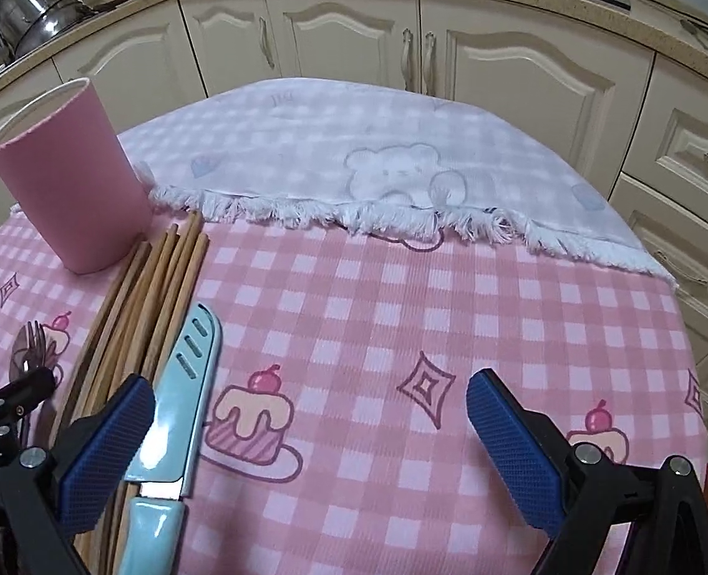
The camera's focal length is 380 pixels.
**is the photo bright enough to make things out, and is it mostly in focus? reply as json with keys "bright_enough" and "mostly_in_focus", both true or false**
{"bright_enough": true, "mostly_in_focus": true}

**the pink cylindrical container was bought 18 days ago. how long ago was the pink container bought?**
18 days ago

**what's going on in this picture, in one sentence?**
a gripper with two blue-padded fingers is over a table with a pink checked cover, with wooden sticks, a light blue utensil, a fork and a pink cylindrical container on the left and cream cabinets behind.

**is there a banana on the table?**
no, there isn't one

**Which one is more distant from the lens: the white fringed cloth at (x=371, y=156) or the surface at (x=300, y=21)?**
The surface at (x=300, y=21).

